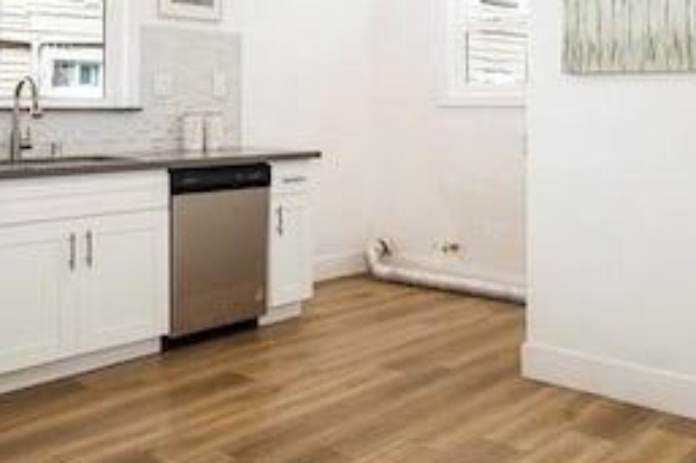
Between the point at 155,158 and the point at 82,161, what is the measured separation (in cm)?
37

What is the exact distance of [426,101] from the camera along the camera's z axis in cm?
555

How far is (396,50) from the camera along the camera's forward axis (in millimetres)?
5660

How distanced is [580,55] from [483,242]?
2135 mm

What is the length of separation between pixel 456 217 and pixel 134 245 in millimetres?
2402

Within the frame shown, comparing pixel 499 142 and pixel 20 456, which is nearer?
pixel 20 456

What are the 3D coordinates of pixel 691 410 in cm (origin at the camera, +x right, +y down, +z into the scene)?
(129, 65, 332)

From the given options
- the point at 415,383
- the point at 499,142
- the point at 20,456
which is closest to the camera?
the point at 20,456

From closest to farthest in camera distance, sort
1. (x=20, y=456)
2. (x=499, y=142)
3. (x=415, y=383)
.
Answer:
(x=20, y=456)
(x=415, y=383)
(x=499, y=142)

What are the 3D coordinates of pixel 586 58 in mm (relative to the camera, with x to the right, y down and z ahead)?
(984, -727, 3383)

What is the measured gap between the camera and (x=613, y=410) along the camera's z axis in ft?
11.2

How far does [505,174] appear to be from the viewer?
5.24 meters

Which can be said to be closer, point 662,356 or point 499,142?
point 662,356

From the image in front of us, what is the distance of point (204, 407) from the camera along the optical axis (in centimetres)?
334

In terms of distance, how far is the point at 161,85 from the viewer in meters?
4.52

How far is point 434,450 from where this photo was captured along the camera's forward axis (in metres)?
3.00

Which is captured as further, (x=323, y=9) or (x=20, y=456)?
(x=323, y=9)

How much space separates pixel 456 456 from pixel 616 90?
1558 mm

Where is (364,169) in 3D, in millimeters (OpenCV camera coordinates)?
(111, -462, 5849)

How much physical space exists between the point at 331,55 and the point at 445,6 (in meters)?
0.83

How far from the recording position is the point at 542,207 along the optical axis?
363 centimetres

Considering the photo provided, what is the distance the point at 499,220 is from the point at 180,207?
2201 mm

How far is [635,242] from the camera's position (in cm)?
338
